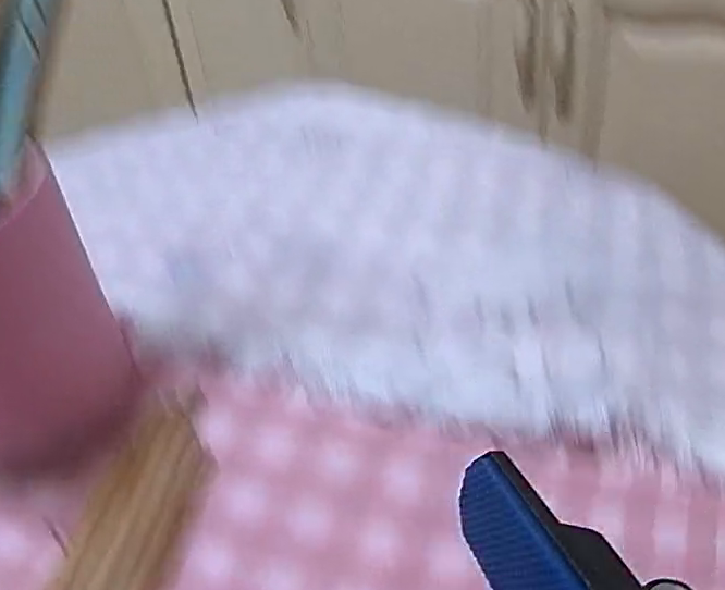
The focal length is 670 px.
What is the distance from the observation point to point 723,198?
24.57 inches

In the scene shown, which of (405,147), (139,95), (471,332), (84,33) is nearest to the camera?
(471,332)

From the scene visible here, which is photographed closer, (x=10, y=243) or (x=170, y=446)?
(x=10, y=243)

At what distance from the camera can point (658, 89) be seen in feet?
2.03

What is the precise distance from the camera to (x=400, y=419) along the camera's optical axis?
0.24 metres

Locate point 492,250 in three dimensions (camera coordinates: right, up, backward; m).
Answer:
(0.059, 0.019, -0.300)

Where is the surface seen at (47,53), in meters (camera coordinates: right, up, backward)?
(-0.098, 0.078, -0.188)

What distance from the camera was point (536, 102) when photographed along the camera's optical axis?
0.74m

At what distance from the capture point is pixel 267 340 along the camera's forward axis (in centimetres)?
26.9

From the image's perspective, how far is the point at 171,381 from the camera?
26.0cm

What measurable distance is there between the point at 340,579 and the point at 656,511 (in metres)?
0.11

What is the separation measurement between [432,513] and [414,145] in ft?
0.70

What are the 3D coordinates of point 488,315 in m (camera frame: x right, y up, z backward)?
(0.052, -0.008, -0.273)

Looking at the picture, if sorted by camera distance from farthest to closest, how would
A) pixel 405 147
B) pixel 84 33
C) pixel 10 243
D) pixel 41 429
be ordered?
pixel 84 33, pixel 405 147, pixel 41 429, pixel 10 243

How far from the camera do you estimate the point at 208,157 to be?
14.69 inches

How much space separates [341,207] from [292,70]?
78.4 cm

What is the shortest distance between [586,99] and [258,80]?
63.3 centimetres

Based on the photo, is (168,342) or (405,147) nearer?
(168,342)

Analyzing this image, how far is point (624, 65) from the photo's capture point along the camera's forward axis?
0.63 meters

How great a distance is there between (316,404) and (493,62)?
0.62 m

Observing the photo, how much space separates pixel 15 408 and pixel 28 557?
55mm

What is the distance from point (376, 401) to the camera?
0.25m

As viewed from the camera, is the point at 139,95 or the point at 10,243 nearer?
the point at 10,243
